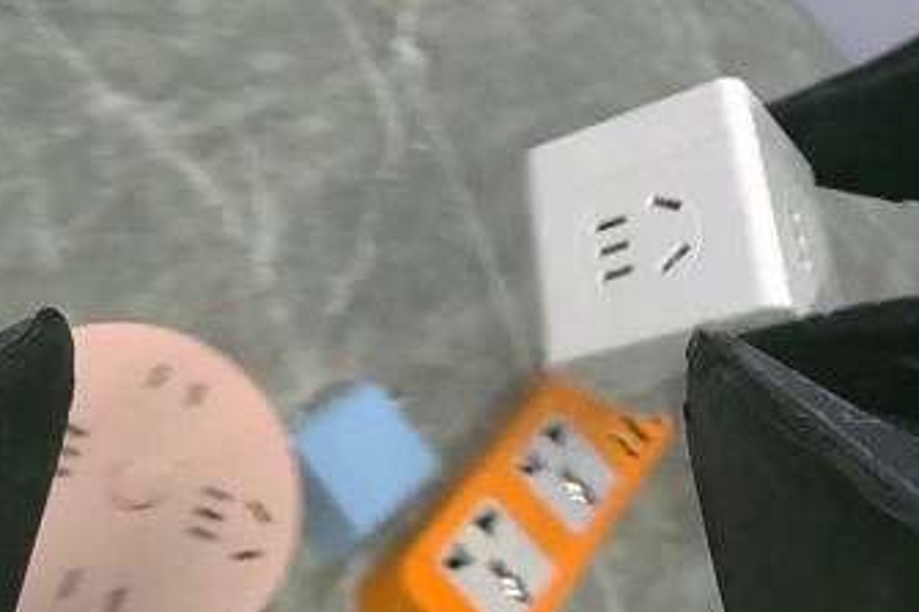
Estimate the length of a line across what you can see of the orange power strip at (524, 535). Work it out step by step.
Real size ≈ 5.0 cm
Edges: (463, 482), (575, 579)
Size in pixels = √((575 − 463)² + (579 − 482)²) = 148 px
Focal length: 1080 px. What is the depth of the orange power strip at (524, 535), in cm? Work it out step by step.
Distance = focal length × real size / size in pixels = 1080 × 5.0 / 148 = 36.5 cm
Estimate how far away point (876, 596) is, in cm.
8.8
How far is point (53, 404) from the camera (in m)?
0.143
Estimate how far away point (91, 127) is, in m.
0.391
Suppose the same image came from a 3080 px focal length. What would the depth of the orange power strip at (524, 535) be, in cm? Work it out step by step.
Distance = focal length × real size / size in pixels = 3080 × 5.0 / 148 = 104.1 cm
